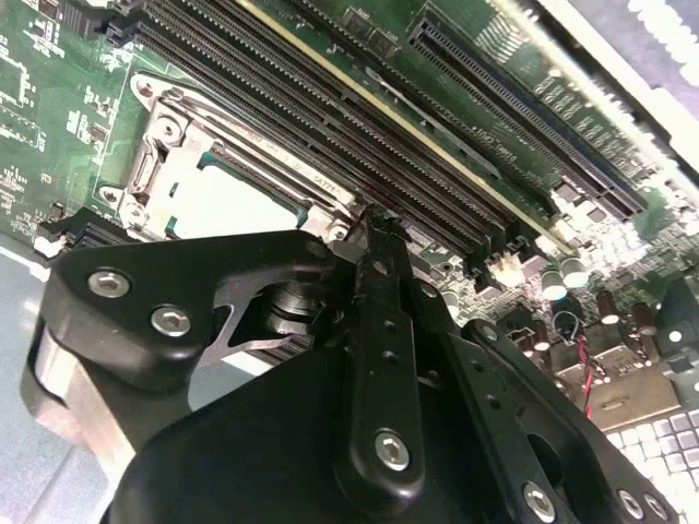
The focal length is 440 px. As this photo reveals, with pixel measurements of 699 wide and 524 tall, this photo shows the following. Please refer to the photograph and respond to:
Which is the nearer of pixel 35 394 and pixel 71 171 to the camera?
pixel 35 394

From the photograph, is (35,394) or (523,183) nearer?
(35,394)

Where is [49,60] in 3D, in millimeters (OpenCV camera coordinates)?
(-97, -65, 139)

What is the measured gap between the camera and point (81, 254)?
72 millimetres

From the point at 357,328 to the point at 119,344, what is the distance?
0.140 feet

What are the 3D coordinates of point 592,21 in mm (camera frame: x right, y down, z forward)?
(29, -28, 50)

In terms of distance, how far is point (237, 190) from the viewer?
0.154 metres

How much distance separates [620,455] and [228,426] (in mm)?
78

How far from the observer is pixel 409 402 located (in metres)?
0.073

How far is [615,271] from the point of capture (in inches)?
6.33

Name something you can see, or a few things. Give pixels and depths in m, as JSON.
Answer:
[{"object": "cpu", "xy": [225, 203], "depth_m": 0.159}, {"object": "thin metal lever", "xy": [273, 152], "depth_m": 0.147}]

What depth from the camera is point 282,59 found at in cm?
12.5

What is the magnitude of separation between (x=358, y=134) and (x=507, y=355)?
0.079 meters

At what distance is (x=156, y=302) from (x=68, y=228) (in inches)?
5.34

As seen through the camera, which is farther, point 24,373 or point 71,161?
point 71,161

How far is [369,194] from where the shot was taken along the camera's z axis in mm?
154

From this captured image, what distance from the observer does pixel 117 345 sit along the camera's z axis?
6.5cm

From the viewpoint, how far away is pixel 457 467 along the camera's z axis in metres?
0.072
